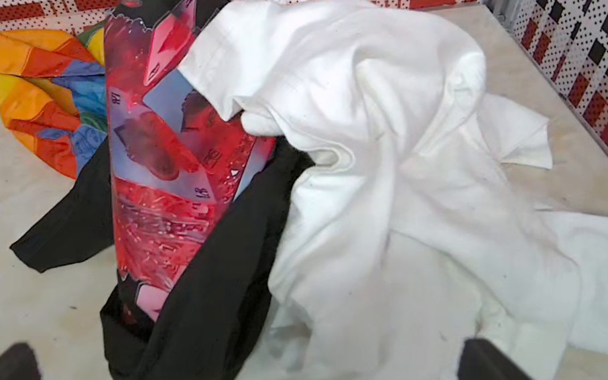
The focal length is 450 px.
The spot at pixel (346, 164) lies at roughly 8.7 in from the camera.
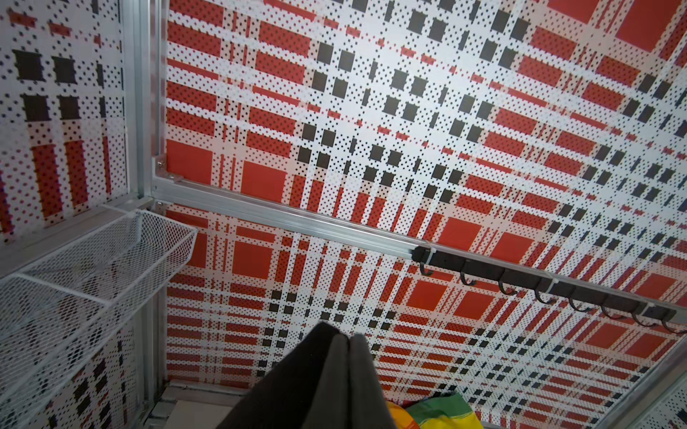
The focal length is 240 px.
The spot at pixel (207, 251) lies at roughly 17.2 in from the camera.
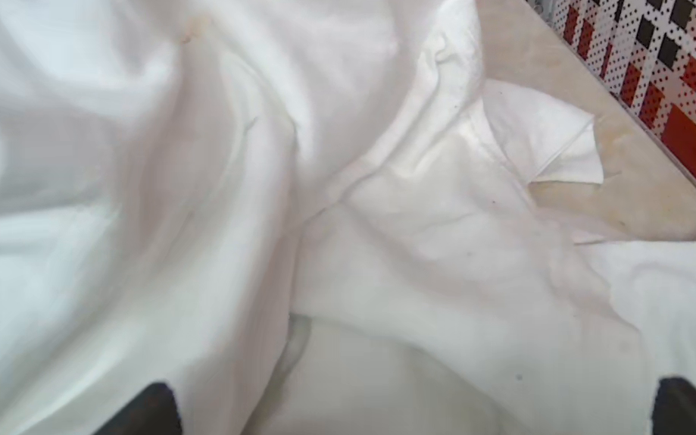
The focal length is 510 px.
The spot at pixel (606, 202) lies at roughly 11.9 in from the camera.
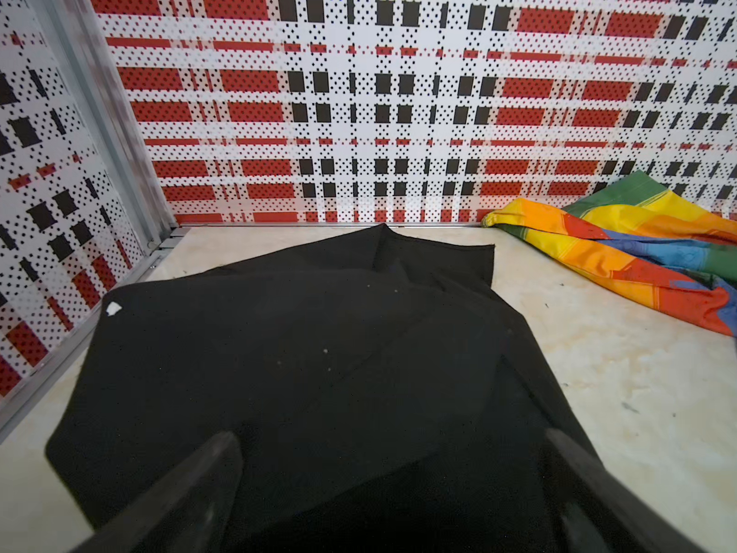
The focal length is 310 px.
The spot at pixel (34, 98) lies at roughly 12.9 in from the camera.
